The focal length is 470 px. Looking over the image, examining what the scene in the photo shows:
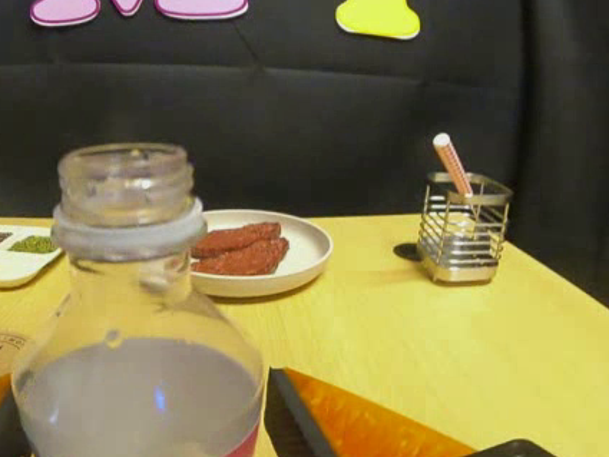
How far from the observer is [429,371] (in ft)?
1.02

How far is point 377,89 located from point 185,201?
2.305ft

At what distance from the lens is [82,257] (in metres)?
0.09

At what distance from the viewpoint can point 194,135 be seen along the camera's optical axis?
0.69 metres

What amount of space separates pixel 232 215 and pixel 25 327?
12.14 inches

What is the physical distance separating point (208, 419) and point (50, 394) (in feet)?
0.12

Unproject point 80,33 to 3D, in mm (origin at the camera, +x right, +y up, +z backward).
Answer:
(-325, 343, -597)

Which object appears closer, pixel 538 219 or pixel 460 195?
pixel 460 195

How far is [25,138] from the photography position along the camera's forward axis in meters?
0.63

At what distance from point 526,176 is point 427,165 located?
222 mm

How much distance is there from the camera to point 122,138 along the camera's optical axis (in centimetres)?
66.6

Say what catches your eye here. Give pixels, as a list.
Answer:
- clear plastic bottle (142, 397)

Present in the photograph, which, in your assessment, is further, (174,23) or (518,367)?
(174,23)

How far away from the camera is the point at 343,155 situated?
759 mm

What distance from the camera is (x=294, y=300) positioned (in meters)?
0.41

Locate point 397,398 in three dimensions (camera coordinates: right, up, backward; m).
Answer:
(0.066, -0.124, -0.282)

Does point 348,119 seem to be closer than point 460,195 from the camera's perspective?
No

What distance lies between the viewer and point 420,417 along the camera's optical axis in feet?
0.86
